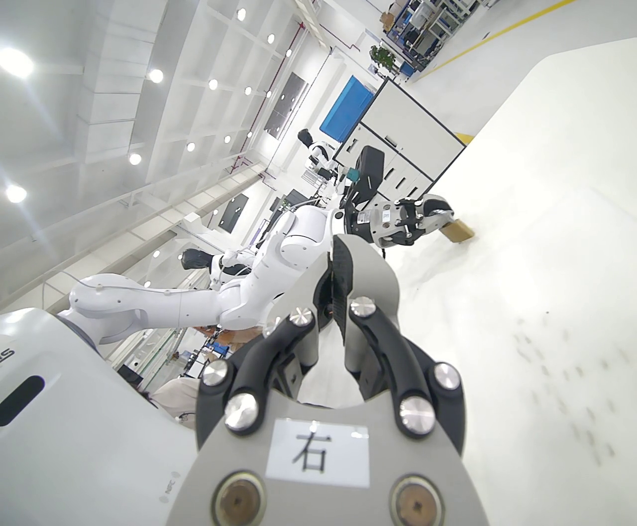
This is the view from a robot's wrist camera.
From where this photo was taken, how far away is the surface at (x=238, y=233)? Round it. Reply in plain English. -> About 6.1 meters from the camera.
Quick check: how far is the surface at (x=321, y=69) from the surface at (x=289, y=132)? Round it. Reply in plain English. -> About 1.7 meters.
Of the surface at (x=354, y=99) and the surface at (x=280, y=130), is the latter farther from the camera? -> yes
For this image, determine the depth of the surface at (x=530, y=392). Round it. Reply in plain English. -> The depth is 0.2 meters.
checking depth order, the surface at (x=289, y=132) or the surface at (x=510, y=335) nearer the camera? Reply in plain English. -> The surface at (x=510, y=335), by the look of it.
Quick one: depth of the surface at (x=321, y=69)? Round it. Reply in plain English. -> Estimated at 5.7 meters.
